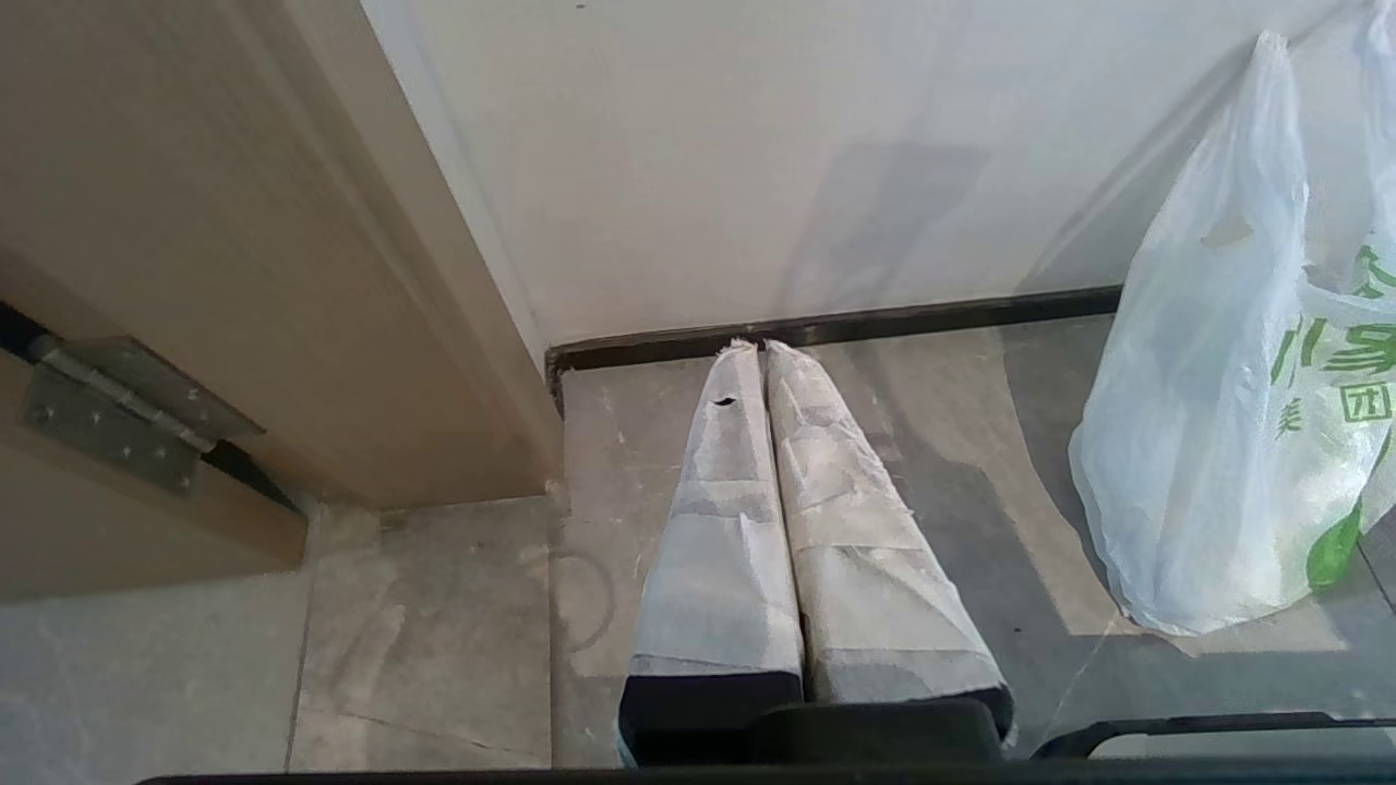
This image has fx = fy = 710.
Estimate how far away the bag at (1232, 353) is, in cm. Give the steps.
True size ≈ 43.3 cm
Endpoints: (1232, 105), (1232, 623)
Apparent size = 623 − 105 = 518 px
Distance from the camera = focal length × true size / apparent size = 710 × 43.3 / 518 = 59.3 cm
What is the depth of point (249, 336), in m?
0.45
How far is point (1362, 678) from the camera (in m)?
0.65
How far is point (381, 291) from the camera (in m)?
0.42
